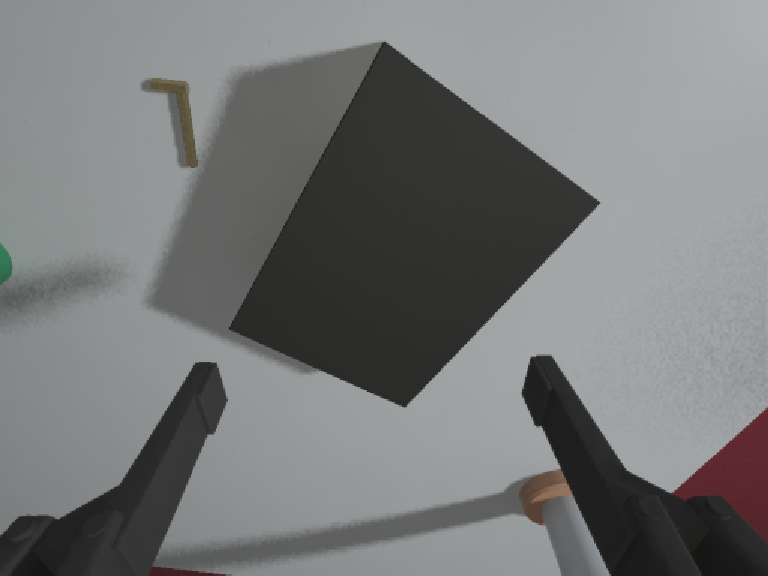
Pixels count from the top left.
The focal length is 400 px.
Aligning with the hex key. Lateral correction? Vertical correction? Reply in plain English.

Translate 0.120 m left and 0.058 m up.

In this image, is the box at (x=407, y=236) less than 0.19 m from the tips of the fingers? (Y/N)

Y.

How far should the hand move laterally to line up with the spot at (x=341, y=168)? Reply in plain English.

Roughly 0.017 m left.

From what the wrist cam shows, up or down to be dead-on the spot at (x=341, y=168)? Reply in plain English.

Looks like up.

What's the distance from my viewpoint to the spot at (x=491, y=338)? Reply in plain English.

I'd estimate 0.360 m.

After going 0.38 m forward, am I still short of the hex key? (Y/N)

N.

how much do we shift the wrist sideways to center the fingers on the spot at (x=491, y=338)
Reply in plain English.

0.105 m right.

